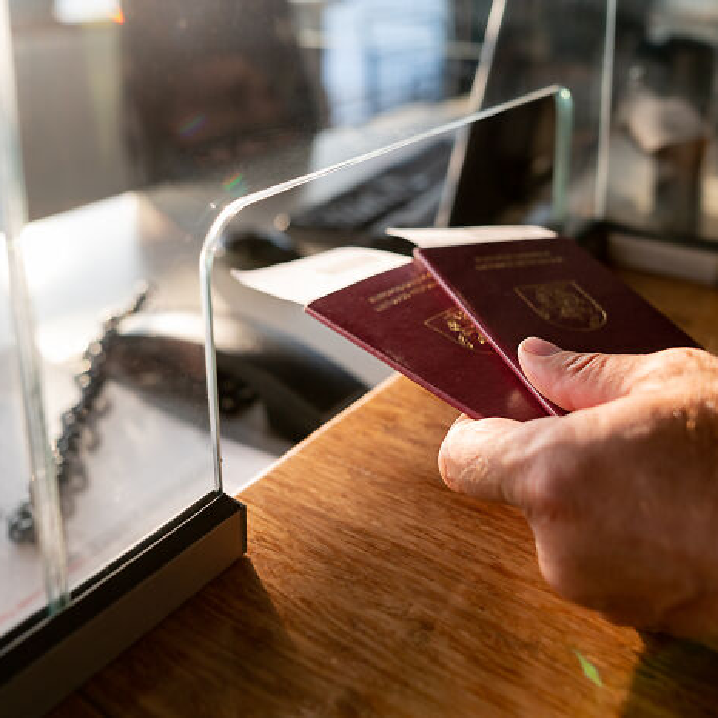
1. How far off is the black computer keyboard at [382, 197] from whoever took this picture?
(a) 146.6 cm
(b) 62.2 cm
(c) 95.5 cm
c
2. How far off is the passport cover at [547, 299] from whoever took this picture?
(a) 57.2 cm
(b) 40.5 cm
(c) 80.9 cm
a
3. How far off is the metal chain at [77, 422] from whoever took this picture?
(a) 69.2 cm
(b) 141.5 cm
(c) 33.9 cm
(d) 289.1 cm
a
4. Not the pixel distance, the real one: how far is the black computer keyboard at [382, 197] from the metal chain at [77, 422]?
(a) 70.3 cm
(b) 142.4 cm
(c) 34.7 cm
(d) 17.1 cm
c
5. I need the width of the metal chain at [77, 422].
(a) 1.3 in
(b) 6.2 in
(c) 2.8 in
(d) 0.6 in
d
